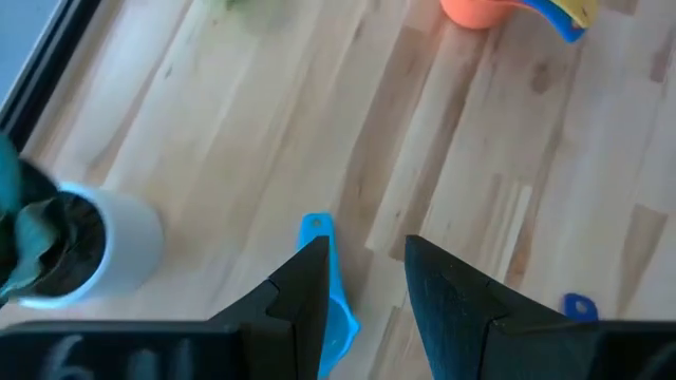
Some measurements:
Counting only the direction the gripper points, the plant at (36, 233) is ahead of the jaw tips by 3 inches.
Taken left-right from the claw, the plant at (36, 233) is located 8 inches left.
